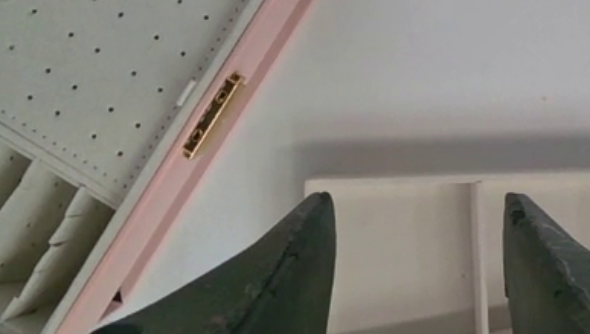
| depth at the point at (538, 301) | 10 centimeters |
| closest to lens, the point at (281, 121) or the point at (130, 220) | The point at (130, 220) |
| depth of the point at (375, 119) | 33 centimeters |
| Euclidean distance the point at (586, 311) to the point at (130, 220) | 21 centimeters |
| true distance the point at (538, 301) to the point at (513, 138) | 24 centimeters |
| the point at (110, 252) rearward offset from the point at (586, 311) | 19 centimeters |
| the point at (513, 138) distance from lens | 32 centimeters |
